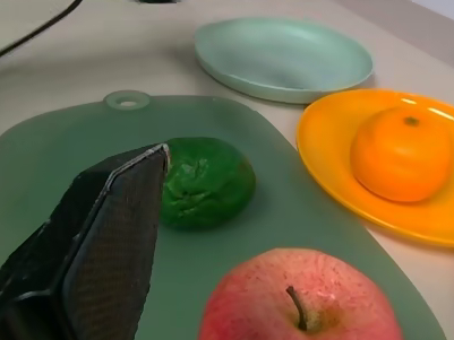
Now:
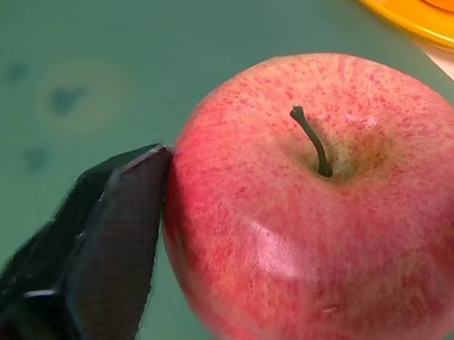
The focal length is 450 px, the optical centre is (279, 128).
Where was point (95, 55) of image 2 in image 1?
hidden
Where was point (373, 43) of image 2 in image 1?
[329, 219]
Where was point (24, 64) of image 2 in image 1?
hidden
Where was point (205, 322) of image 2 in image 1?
out of view
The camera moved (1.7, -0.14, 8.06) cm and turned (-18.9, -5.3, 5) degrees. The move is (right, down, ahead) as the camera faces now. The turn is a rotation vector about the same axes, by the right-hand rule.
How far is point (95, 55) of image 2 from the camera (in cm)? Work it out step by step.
Same point in image 1: hidden, so can't triangulate
Depth by eye ≈ 21.3 cm
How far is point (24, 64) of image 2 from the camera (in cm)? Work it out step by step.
Same point in image 1: hidden, so can't triangulate
Depth by eye ≈ 20.8 cm
